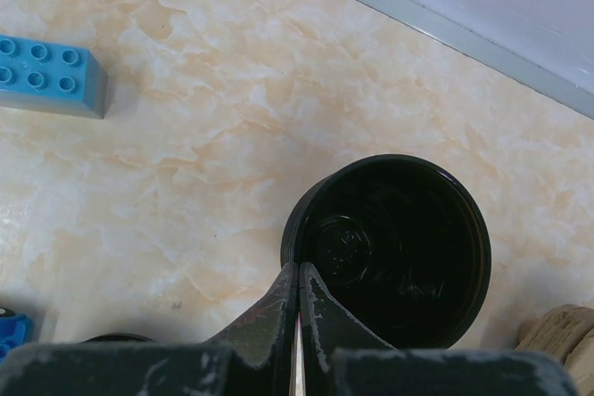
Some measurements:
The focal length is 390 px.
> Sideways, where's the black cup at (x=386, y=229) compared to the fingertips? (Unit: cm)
Right 4.9 cm.
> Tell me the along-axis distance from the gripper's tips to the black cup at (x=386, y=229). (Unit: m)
0.058 m.
